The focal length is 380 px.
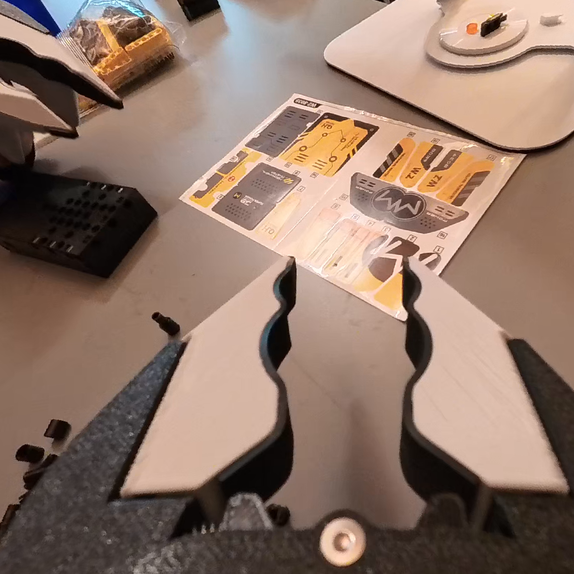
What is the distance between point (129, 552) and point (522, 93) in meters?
0.29

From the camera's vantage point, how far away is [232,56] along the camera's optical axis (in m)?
0.40

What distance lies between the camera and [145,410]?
0.08 meters

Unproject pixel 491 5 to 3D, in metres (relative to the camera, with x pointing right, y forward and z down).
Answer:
(0.159, 0.277, -0.215)

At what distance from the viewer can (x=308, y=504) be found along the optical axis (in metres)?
0.15

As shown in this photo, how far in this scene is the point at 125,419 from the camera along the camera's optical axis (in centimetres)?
8.0

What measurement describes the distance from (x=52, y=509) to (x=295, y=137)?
0.883 feet

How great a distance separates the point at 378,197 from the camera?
228mm

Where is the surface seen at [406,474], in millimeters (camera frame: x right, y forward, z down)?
(26, 78, 40)

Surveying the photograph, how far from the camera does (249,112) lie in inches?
12.91

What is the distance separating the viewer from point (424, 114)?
0.841ft

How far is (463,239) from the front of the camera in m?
0.19

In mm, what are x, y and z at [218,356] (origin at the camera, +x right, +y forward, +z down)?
(-14, 93, 16)

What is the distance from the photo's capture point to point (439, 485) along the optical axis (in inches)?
2.62
